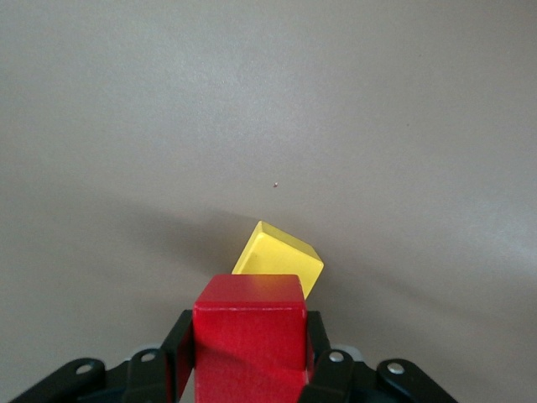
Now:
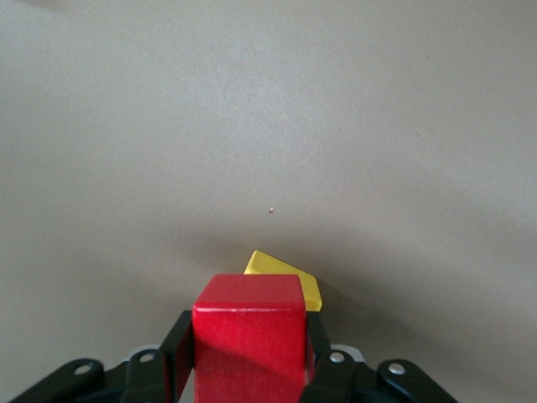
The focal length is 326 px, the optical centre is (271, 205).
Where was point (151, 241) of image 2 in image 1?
[161, 209]
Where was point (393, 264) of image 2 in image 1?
[380, 237]
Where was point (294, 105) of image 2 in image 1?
[301, 90]
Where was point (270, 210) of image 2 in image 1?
[275, 184]
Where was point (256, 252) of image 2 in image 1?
[260, 223]
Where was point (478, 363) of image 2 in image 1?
[447, 324]
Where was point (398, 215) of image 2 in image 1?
[387, 194]
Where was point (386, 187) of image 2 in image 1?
[378, 168]
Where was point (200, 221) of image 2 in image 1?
[209, 192]
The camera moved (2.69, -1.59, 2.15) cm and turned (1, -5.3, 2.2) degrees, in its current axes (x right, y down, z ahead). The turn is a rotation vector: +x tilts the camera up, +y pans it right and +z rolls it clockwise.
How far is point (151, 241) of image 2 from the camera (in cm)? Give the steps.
Same point in image 1: (161, 209)
Lens distortion: small
With the camera's turn undone = (161, 209) rotated by (-1, 5.3, -2.2) degrees = (194, 218)
Shift in x = 194 - 151 = 43 px
Pixels from centre = 194 - 271 = -77 px
Depth = (focal length * move right - pixels from centre * move ahead) / shift = (326 * 2.69 - (-77) * 2.15) / 43 = (876.94 - (-165.55)) / 43 = 1042.49 / 43 = 24.2 cm
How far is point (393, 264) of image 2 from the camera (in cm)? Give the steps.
Same point in image 1: (380, 237)
Lens distortion: small
With the camera's turn undone = (380, 237) rotated by (-1, 5.3, -2.2) degrees = (416, 239)
Shift in y = 239 - 264 = -25 px
Pixels from centre = 239 - 205 = 34 px
Depth = (focal length * move down - pixels from centre * move ahead) / shift = (326 * (-1.59) - 34 * 2.15) / (-25) = (-518.34 - 73.1) / (-25) = -591.44 / (-25) = 23.7 cm
